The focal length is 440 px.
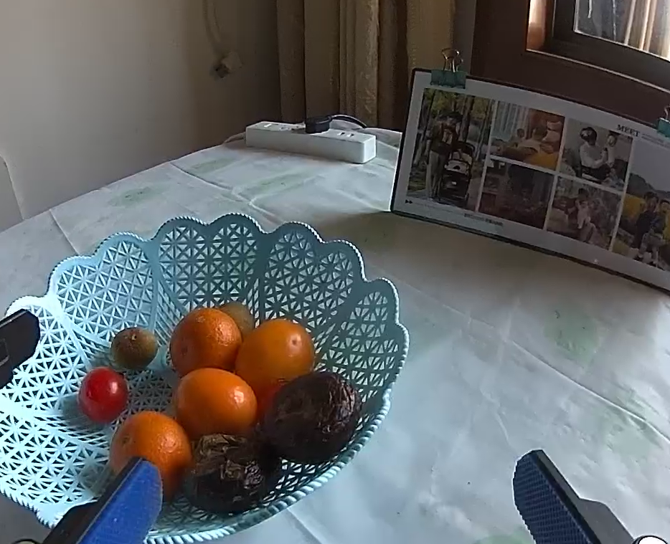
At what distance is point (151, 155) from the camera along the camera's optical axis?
83.6 cm

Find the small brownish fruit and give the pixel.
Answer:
(239, 315)

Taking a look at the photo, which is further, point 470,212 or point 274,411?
point 470,212

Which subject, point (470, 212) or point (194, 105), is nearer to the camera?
point (470, 212)

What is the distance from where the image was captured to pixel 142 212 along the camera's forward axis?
0.440 meters

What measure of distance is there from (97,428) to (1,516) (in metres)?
0.077

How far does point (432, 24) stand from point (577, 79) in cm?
28.3

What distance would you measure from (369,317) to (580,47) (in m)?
0.847

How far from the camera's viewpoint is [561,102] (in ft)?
1.113

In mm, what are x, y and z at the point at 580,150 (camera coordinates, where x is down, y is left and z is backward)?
(-115, -217, -341)

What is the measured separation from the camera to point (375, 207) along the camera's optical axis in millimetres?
440

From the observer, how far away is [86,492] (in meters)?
0.154

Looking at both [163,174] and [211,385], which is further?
[163,174]

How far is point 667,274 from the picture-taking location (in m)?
0.325

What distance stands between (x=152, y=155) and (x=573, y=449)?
0.882 meters

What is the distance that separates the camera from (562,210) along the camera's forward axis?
0.359m

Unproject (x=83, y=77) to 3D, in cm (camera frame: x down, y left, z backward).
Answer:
(-37.8, 46.0, -66.8)

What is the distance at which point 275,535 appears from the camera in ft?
0.532
